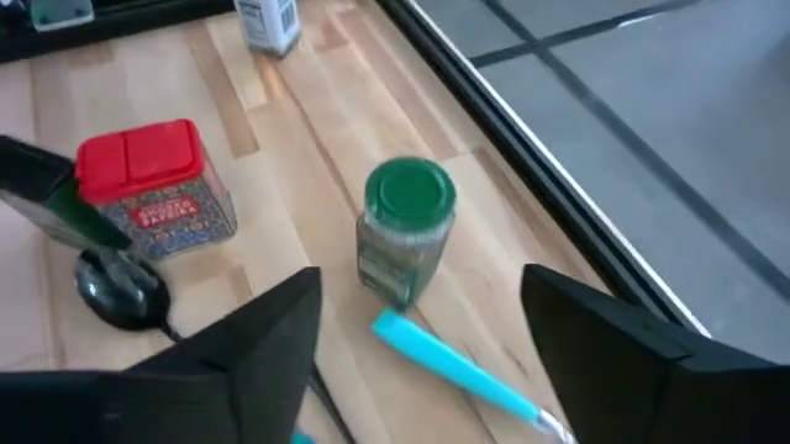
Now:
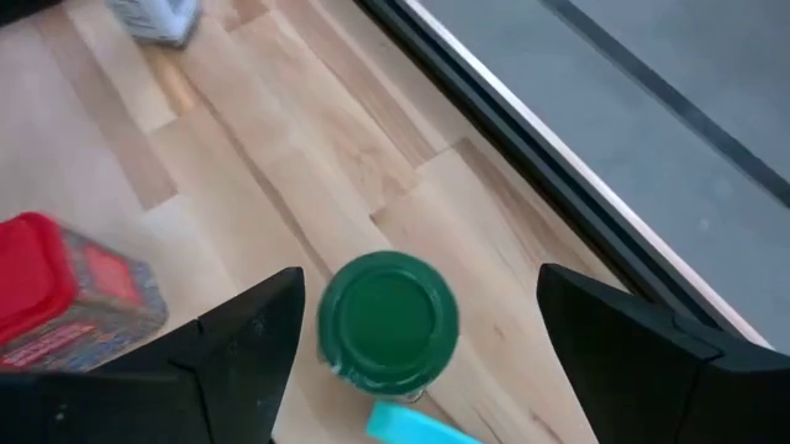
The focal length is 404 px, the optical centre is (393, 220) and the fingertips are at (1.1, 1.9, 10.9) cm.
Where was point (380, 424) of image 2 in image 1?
[384, 325]
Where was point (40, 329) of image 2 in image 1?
[171, 191]
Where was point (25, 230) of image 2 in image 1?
[182, 125]
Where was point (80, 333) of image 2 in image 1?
[187, 212]
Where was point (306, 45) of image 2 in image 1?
[372, 69]
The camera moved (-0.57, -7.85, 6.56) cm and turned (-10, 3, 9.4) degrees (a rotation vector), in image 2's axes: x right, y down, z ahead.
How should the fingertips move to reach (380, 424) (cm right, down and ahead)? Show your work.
In image 1: (384, 325)
Lens distortion: small
With the camera's turn undone = (384, 325) rotated by (10, -3, -9.4) degrees = (375, 254)
Disparity in y = 254 - 424 = -170 px
Pixels from centre = 254 - 220 = 34 px
Depth = (focal length · move down - pixels from centre · move ahead) / disparity = (404 · (-7.85) - 34 · 6.56) / (-170) = (-3171.4 - 223.04) / (-170) = -3394.44 / (-170) = 20.0 cm
Right of the camera ≈ -0.6 cm
Down from the camera ≈ 10.3 cm
Offset = (right, down, depth) - fingertips = (-0.6, 10.3, 20.0) - (1.1, 1.9, 10.9) = (-1.7, 8.4, 9.1) cm
Between the fingers? no
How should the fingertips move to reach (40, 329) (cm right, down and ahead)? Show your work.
In image 1: (171, 191)
Lens distortion: small
With the camera's turn undone = (171, 191) rotated by (10, -3, -9.4) degrees = (130, 158)
Disparity in y = 158 - 329 = -171 px
Pixels from centre = 158 - 220 = -62 px
Depth = (focal length · move down - pixels from centre · move ahead) / disparity = (404 · (-7.85) - (-62) · 6.56) / (-171) = (-3171.4 - (-406.72)) / (-171) = -2764.68 / (-171) = 16.2 cm
Right of the camera ≈ -14.4 cm
Down from the camera ≈ 4.4 cm
Offset = (right, down, depth) - fingertips = (-14.4, 4.4, 16.2) - (1.1, 1.9, 10.9) = (-15.5, 2.5, 5.3) cm
Between the fingers? no
